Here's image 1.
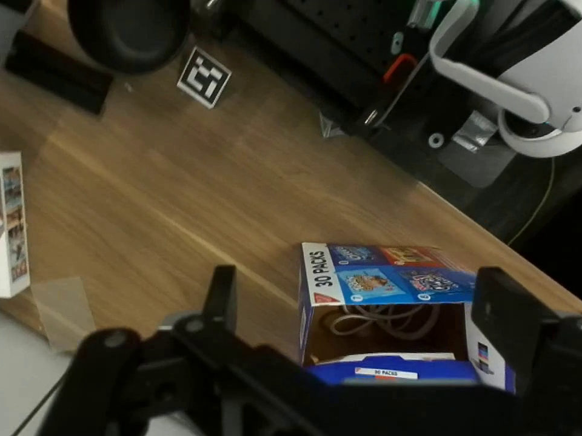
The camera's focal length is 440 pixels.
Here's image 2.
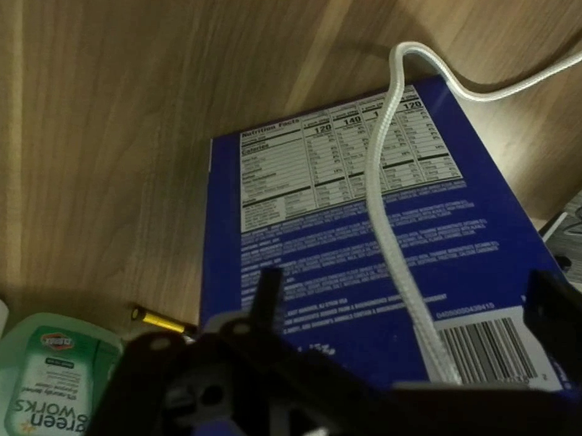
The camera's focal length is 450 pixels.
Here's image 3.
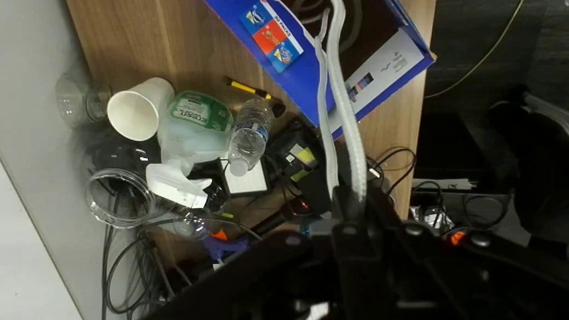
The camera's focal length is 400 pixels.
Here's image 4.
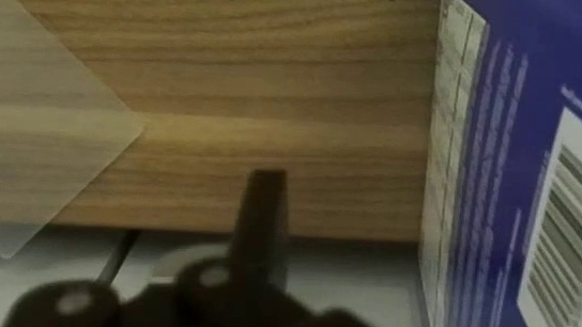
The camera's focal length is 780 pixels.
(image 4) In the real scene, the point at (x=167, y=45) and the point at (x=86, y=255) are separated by 11.4 cm, point to point.
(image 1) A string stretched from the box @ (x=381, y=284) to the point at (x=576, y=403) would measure 49.9 cm.
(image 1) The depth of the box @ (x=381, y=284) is 57.6 cm.
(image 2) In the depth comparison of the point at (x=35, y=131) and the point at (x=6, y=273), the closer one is the point at (x=35, y=131).
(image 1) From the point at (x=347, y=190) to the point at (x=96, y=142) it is 41.3 cm.
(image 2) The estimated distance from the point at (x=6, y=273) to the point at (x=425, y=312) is 35.1 cm.
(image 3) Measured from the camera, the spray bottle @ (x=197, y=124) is 66.1 cm away.
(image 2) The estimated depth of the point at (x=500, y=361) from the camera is 16.1 cm.
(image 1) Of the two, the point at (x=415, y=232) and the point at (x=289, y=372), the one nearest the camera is the point at (x=289, y=372).
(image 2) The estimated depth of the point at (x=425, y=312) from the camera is 17.6 cm.
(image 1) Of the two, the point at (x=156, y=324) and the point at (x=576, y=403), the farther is the point at (x=156, y=324).
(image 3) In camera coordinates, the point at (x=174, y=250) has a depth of 97.9 cm.
